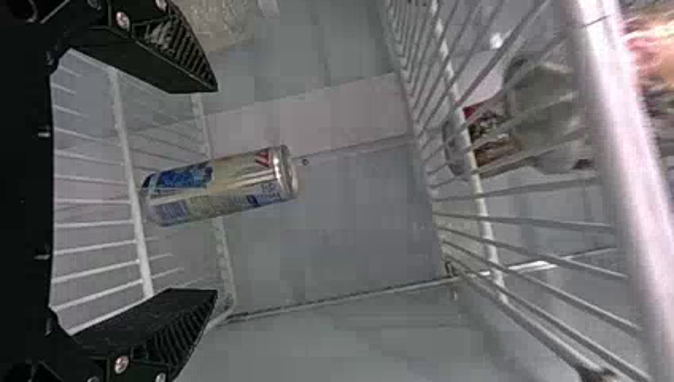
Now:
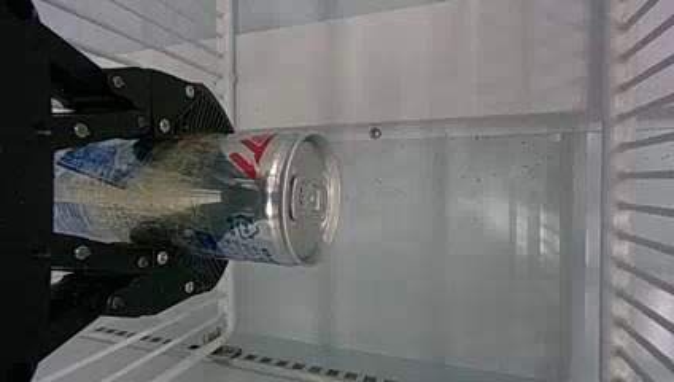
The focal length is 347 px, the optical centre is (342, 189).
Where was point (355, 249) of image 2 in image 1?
[306, 231]
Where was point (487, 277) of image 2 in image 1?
[381, 227]
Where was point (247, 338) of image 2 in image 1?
[247, 307]
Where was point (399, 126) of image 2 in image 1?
[318, 155]
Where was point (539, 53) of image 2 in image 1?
[379, 108]
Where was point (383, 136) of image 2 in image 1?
[310, 162]
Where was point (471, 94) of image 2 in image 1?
[352, 132]
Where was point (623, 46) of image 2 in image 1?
[411, 103]
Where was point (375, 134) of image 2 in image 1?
[305, 162]
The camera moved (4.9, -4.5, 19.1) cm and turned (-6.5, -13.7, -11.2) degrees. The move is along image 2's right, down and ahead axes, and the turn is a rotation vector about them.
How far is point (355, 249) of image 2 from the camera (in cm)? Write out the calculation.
In image 1: (306, 231)
Lens distortion: small
Without the rotation = (306, 231) rotated by (6.5, 13.7, 11.2) degrees = (385, 192)
Parallax in y = 192 − 249 = -57 px
Pixels from centre = 192 − 189 = 3 px
Depth = (focal length × move down − pixels from centre × move ahead) / parallax = (347 × (-4.5) − 3 × 19.1) / (-57) = (-1561.5 − 57.3) / (-57) = -1618.8 / (-57) = 28.4 cm
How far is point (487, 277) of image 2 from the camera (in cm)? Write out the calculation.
In image 1: (381, 227)
Lens distortion: small
Without the rotation = (381, 227) rotated by (6.5, 13.7, 11.2) degrees = (463, 204)
Parallax in y = 204 − 277 = -73 px
Pixels from centre = 204 − 189 = 15 px
Depth = (focal length × move down − pixels from centre × move ahead) / parallax = (347 × (-4.5) − 15 × 19.1) / (-73) = (-1561.5 − 286.5) / (-73) = -1848 / (-73) = 25.3 cm
